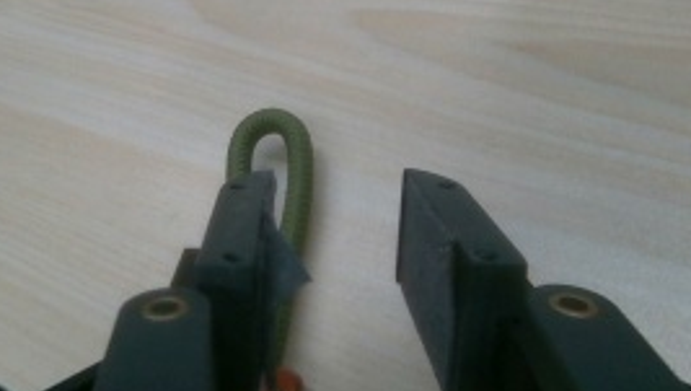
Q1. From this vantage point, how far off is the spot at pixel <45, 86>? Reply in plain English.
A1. 19.7 cm from the camera.

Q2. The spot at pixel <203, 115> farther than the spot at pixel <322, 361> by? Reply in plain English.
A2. Roughly 4.0 cm farther from the camera.

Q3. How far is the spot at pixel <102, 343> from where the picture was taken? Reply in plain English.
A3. Looks like 14.9 cm.

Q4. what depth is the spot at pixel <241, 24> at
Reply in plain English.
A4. Depth: 19.1 cm.

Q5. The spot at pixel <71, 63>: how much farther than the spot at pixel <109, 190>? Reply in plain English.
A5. Roughly 2.9 cm.

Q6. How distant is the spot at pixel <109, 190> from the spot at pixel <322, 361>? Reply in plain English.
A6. Approximately 8.7 cm.

